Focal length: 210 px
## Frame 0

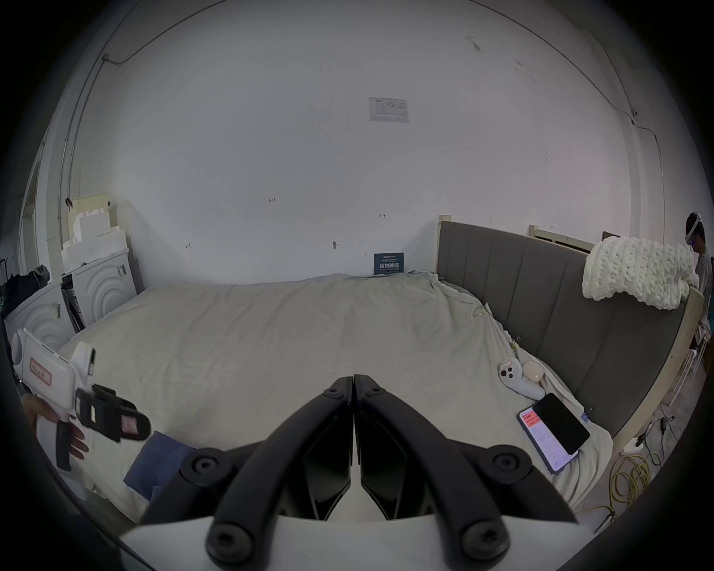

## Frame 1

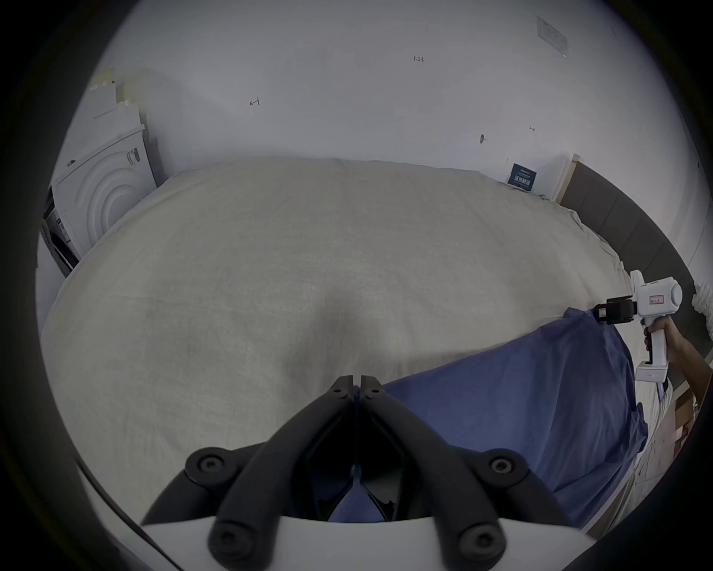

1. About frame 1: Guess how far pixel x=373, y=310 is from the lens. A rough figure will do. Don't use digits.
twenty-five centimetres
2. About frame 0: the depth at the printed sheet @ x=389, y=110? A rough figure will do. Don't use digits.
ninety-three centimetres
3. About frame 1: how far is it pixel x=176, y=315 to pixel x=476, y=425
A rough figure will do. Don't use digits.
thirty-seven centimetres
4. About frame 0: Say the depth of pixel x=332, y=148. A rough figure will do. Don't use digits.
ninety-nine centimetres
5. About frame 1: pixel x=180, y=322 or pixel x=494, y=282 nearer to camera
pixel x=180, y=322
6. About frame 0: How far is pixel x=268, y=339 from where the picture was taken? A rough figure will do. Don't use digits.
sixty centimetres
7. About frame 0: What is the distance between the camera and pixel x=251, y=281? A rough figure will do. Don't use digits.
one hundred twenty-one centimetres
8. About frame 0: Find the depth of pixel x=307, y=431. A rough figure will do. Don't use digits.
six centimetres
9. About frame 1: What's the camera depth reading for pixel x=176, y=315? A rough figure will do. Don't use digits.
twenty-two centimetres
